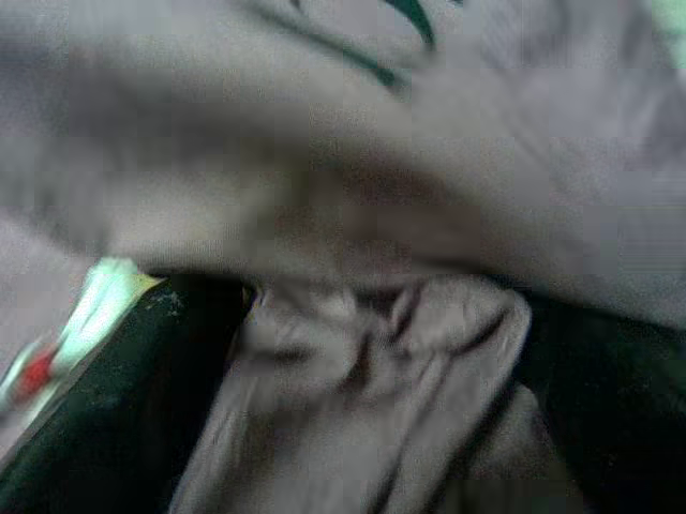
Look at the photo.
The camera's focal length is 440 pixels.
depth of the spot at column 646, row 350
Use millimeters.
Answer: about 60 millimeters
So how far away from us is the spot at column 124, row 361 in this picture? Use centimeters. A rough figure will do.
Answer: about 6 centimeters
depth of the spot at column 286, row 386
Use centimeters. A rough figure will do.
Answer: about 8 centimeters
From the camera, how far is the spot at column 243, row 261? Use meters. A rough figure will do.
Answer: about 0.08 meters
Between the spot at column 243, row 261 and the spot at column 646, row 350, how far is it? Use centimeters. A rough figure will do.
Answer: about 6 centimeters
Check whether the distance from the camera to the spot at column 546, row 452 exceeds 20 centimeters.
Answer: no
